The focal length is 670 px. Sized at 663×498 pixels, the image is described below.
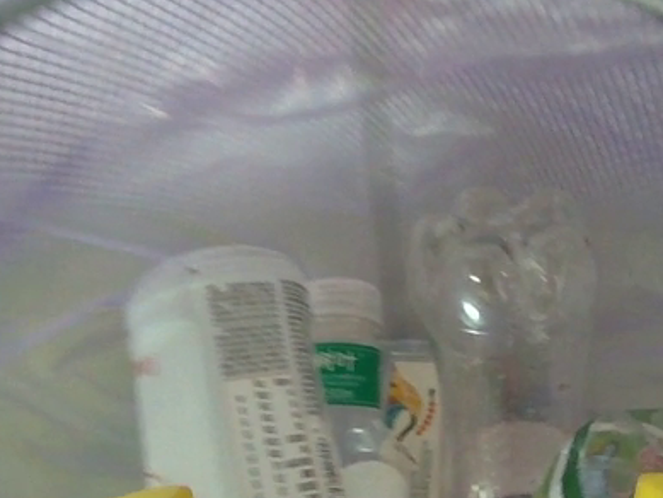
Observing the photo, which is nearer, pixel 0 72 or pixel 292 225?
pixel 0 72

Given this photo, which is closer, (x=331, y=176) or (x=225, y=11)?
(x=225, y=11)

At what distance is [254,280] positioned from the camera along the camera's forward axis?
0.795 feet

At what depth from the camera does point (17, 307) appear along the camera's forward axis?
8.31 inches

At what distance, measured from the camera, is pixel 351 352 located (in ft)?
0.971

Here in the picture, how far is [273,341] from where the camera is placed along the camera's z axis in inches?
9.22

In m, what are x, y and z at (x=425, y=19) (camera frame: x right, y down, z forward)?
(0.026, -0.063, 0.182)

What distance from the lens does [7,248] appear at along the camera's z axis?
0.199 meters

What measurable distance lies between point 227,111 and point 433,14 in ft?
0.228

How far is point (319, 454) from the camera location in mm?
223

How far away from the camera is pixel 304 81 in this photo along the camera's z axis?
202mm

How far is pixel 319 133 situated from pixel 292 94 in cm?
2.0

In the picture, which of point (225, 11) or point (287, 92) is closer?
point (225, 11)

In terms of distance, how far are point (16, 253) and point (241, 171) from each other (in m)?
0.072

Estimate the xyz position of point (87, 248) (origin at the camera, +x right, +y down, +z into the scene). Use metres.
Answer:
(-0.077, 0.000, 0.220)

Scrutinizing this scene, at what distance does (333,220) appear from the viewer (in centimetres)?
26.4

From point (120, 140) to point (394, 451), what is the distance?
0.178 m

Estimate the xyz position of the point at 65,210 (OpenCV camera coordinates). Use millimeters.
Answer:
(-79, -12, 208)

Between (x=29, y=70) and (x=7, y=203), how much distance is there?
0.126ft

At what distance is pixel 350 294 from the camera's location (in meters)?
0.302

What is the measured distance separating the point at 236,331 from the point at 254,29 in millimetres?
101

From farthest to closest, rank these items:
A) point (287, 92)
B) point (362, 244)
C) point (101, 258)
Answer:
1. point (362, 244)
2. point (101, 258)
3. point (287, 92)

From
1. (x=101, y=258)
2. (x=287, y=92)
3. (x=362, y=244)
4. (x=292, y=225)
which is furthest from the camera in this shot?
(x=362, y=244)
